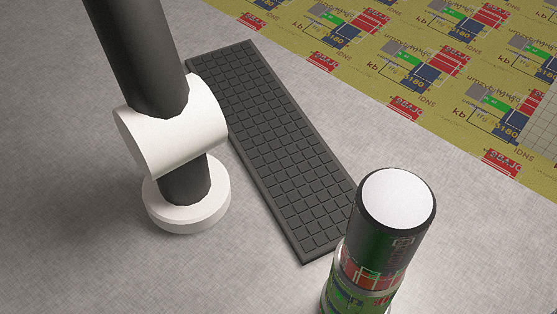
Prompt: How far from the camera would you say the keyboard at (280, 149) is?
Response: 740 mm.

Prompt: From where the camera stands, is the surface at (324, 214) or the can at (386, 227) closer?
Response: The can at (386, 227).

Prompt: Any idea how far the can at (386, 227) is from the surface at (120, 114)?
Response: 313 mm.

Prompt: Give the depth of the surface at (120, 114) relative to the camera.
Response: 528 mm.

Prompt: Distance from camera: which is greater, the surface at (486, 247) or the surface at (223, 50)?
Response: The surface at (223, 50).

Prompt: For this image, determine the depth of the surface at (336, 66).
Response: 1967 mm.

